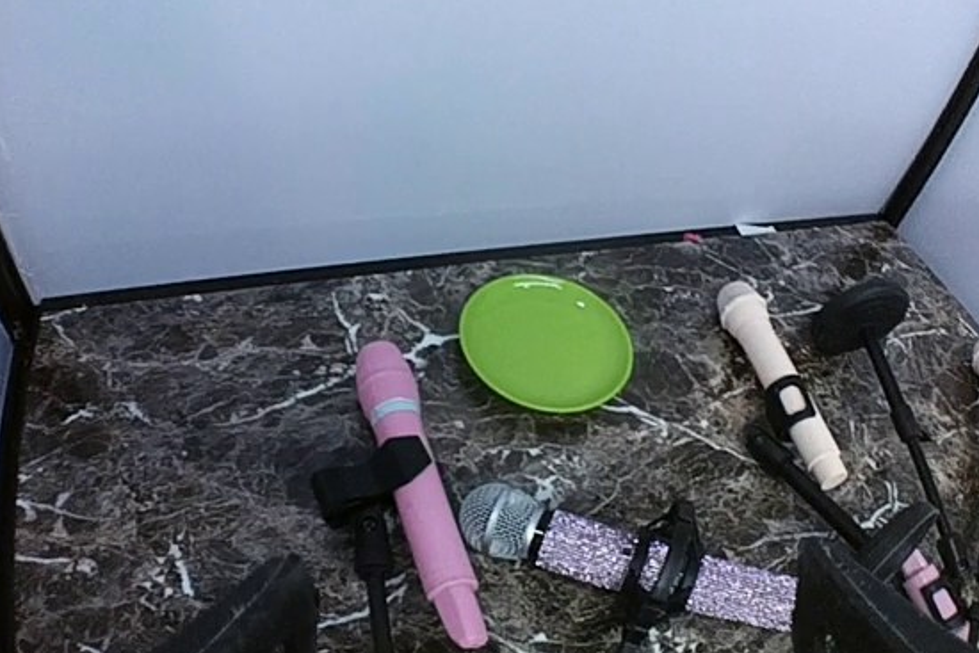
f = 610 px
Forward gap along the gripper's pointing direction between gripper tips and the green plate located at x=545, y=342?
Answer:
About 390 millimetres
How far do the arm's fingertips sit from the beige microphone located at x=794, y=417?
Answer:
About 436 millimetres
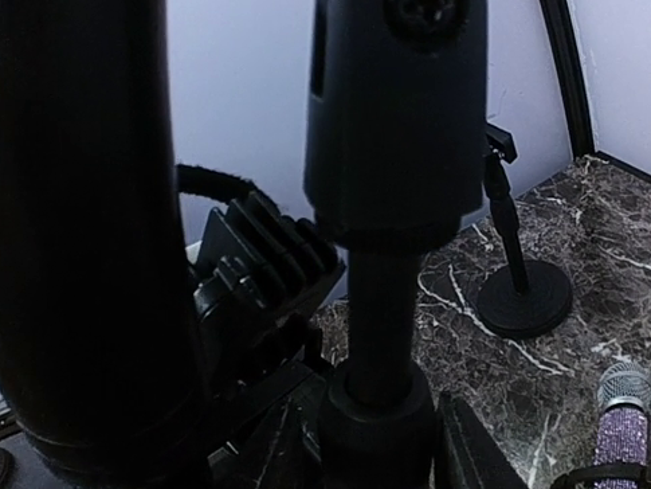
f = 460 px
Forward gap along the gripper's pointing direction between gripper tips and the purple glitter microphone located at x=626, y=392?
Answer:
About 141 millimetres
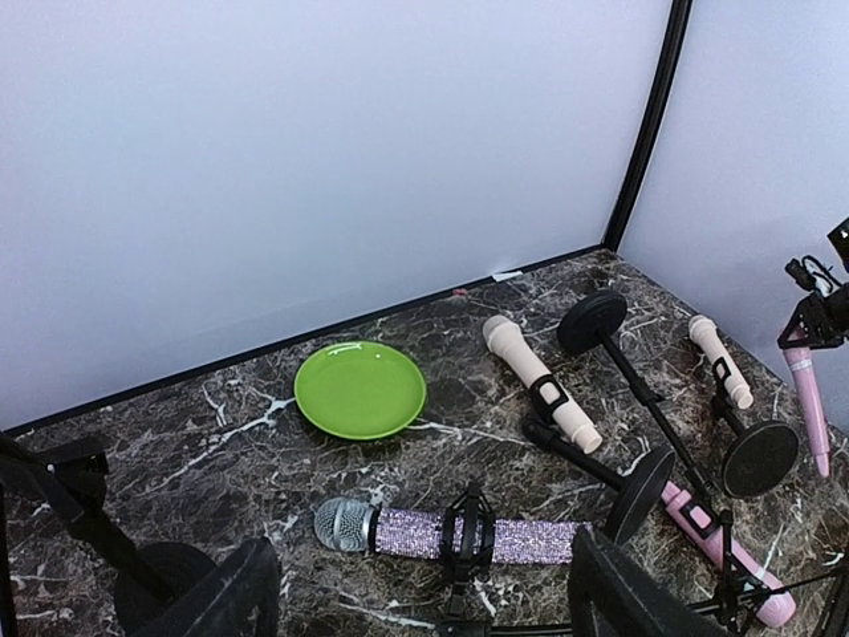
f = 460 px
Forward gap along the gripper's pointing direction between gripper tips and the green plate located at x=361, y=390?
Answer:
About 383 millimetres
